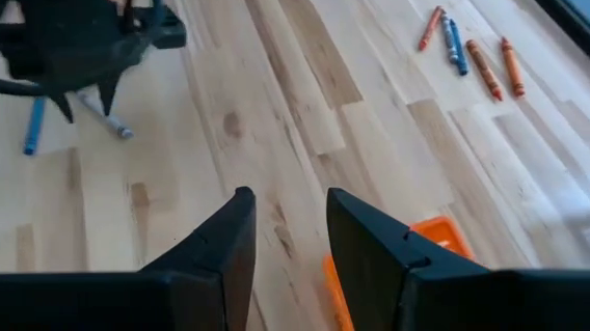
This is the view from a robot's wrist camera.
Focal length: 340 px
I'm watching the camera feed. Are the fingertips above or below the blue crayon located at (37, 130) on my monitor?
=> below
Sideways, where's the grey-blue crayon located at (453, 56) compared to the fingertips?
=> right by 22.2cm
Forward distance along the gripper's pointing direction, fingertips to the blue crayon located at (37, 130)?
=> 22.6cm
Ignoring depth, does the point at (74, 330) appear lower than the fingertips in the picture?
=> yes
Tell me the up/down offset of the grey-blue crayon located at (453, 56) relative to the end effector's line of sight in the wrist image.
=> up by 1.2cm
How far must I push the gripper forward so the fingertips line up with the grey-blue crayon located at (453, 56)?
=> 33.1cm
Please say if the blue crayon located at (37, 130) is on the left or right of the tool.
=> left
